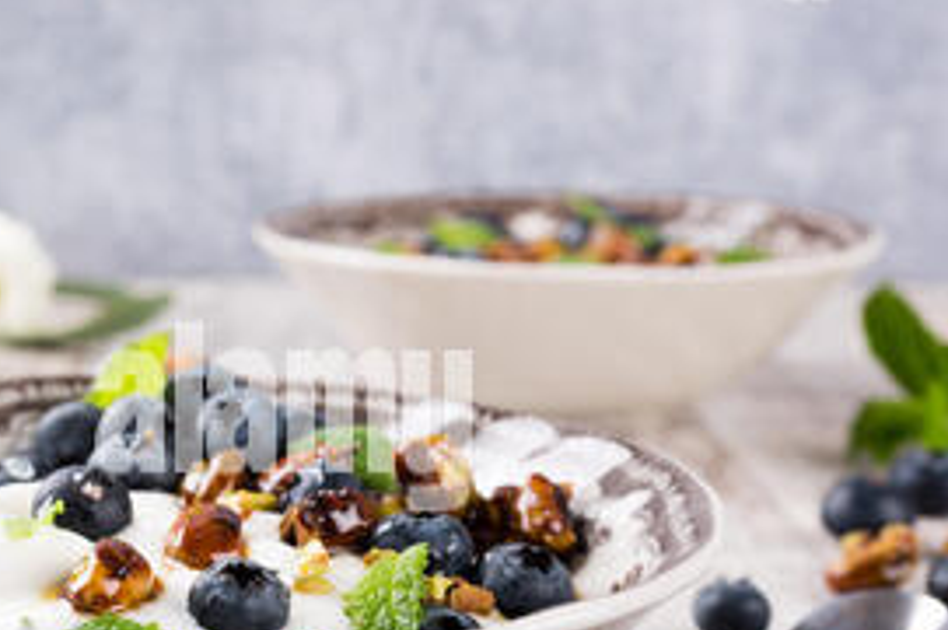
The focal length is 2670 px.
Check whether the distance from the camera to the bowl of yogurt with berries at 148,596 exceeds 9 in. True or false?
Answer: True.
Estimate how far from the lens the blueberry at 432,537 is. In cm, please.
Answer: 42.0 cm from the camera.
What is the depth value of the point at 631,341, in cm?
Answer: Estimated at 61.2 cm.
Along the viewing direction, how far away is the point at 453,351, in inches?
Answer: 23.9 in.
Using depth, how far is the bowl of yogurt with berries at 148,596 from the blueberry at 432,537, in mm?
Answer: Looks like 52 mm.
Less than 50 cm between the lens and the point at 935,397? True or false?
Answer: False.
